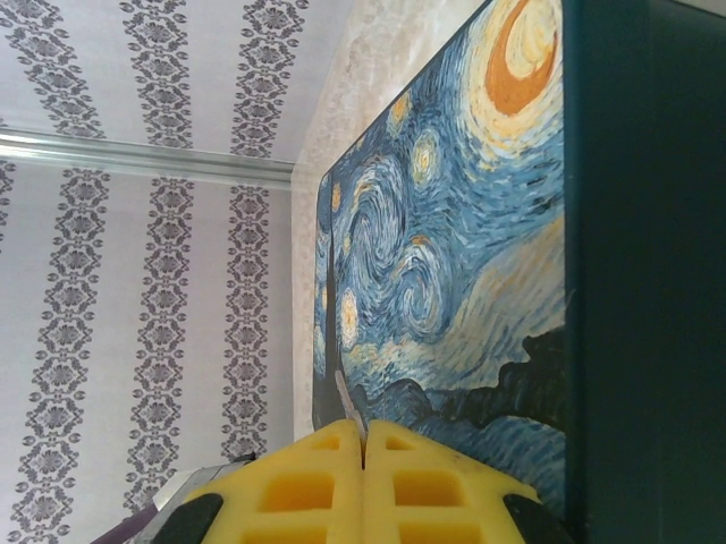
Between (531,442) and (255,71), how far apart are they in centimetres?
64.2

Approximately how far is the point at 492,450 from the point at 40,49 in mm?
710

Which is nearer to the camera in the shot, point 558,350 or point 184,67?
point 558,350

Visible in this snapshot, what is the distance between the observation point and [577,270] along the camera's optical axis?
6.5cm

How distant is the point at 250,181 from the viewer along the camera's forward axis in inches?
32.65

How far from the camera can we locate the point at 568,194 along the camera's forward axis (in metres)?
0.067

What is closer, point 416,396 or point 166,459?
point 416,396

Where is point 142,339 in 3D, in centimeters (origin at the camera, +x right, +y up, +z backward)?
(-35.0, -9.9, -70.4)

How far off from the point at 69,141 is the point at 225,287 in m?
0.345

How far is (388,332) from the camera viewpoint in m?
0.134

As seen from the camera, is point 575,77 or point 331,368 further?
point 331,368

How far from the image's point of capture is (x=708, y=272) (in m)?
0.073

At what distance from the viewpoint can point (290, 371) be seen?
0.758m

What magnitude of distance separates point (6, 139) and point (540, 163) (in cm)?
88.4

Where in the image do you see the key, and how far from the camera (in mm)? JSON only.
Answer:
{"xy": [348, 407], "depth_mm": 165}

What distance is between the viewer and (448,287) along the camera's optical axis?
101 mm

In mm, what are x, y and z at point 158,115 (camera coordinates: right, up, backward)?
(-317, 250, -685)

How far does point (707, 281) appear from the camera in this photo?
0.239 ft
